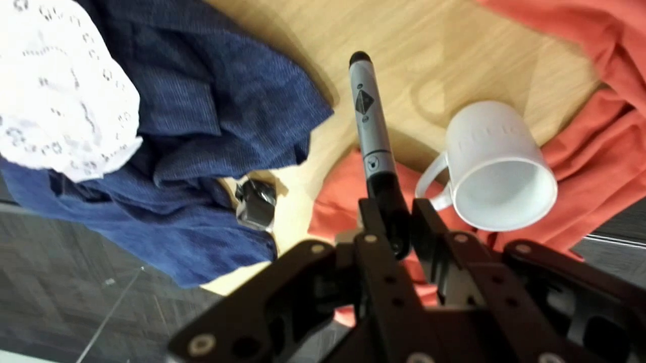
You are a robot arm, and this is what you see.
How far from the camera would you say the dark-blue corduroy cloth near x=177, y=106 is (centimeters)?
It's roughly 43.8 centimeters from the lens.

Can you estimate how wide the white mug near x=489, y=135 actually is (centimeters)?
It's about 11.8 centimeters across.

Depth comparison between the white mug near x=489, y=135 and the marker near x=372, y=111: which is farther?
The white mug is deeper.

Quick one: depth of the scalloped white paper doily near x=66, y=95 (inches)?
15.8 inches.

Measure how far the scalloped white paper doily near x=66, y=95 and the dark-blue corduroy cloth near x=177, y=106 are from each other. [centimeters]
I'd say 11.2 centimeters.

